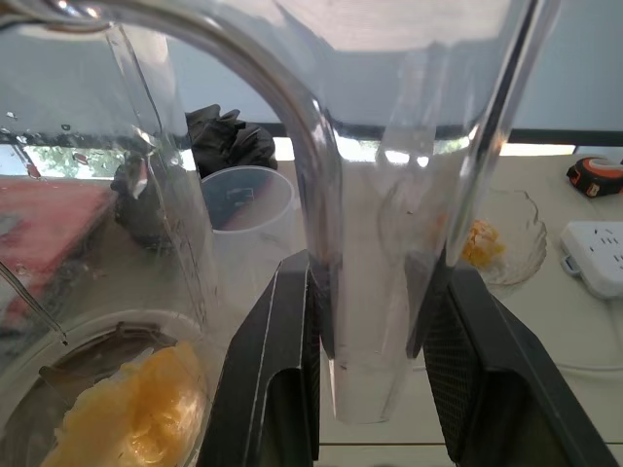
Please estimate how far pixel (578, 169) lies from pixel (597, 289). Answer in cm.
20.6 cm.
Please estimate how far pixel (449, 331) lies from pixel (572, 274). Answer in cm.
41.6 cm.
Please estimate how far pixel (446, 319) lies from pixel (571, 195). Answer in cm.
53.4 cm.
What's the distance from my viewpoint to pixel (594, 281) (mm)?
374 mm.
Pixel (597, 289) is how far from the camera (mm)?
373 mm.
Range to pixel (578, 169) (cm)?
50.4 cm.
